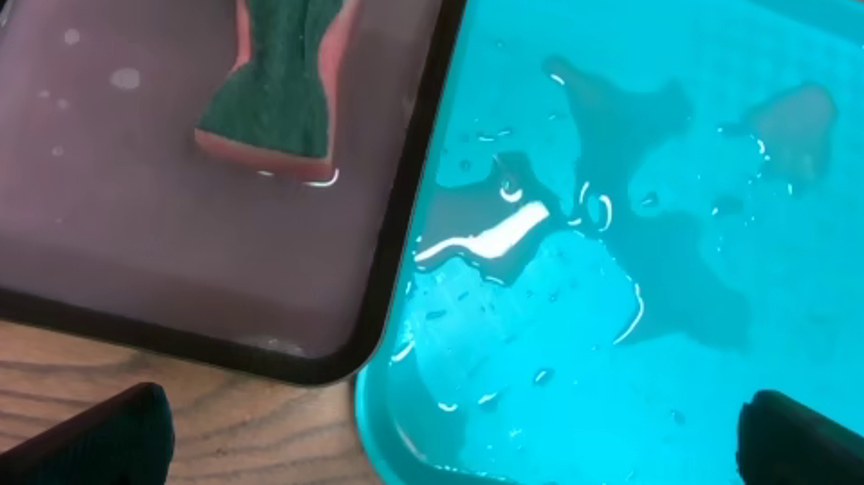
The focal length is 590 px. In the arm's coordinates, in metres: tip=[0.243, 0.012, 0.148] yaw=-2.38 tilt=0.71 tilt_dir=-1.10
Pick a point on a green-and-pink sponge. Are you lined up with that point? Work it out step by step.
Green-and-pink sponge: pixel (282, 54)
Spot straight below the gripper: (365, 370)
Gap right in the picture ≈ -0.040 m
Gap up in the picture ≈ 0.122 m
Picture right, in the arm's axes = (cos(yaw), sin(yaw)) = (cos(-2.38), sin(-2.38)) = (-0.724, -0.690)
Picture up, in the arm's axes = (-sin(yaw), cos(yaw)) = (0.690, -0.724)
Move = gap right × picture right + gap up × picture up = -0.040 × (-0.724, -0.690) + 0.122 × (0.690, -0.724) = (0.113, -0.061) m
Target = tip + move = (0.243, 0.012) + (0.113, -0.061) = (0.356, -0.049) m
Length of the move = √(0.113² + (-0.061)²) = 0.128 m
Lined up (within 0.02 m)? 0.128 ≥ 0.02, so no
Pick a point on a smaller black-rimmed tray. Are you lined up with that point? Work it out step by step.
Smaller black-rimmed tray: pixel (58, 154)
Spot straight below the gripper: (365, 370)
Gap right in the picture ≈ -0.125 m
Gap up in the picture ≈ 0.083 m
Picture right, in the arm's axes = (cos(yaw), sin(yaw)) = (cos(-2.38), sin(-2.38)) = (-0.724, -0.690)
Picture up, in the arm's axes = (-sin(yaw), cos(yaw)) = (0.690, -0.724)
Move = gap right × picture right + gap up × picture up = -0.125 × (-0.724, -0.690) + 0.083 × (0.690, -0.724) = (0.148, 0.026) m
Target = tip + move = (0.243, 0.012) + (0.148, 0.026) = (0.391, 0.038) m
Length of the move = √(0.148² + 0.026²) = 0.150 m
Lined up (within 0.02 m)? 0.150 ≥ 0.02, so no
